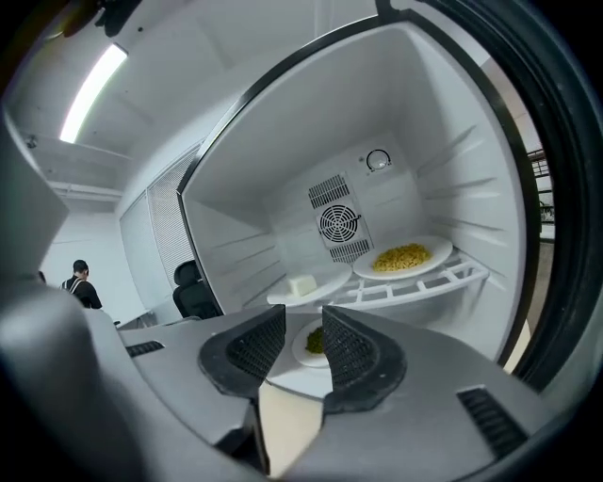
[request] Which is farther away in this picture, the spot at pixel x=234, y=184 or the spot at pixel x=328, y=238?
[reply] The spot at pixel x=328, y=238
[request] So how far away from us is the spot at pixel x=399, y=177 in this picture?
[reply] 0.227m
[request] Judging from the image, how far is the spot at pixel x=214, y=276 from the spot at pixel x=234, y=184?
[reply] 0.167m
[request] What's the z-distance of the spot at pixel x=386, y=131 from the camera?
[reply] 0.202m
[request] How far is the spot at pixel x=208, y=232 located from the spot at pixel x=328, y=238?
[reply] 0.246m
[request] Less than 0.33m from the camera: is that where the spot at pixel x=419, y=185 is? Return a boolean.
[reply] True
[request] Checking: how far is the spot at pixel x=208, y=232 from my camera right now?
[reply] 0.235m
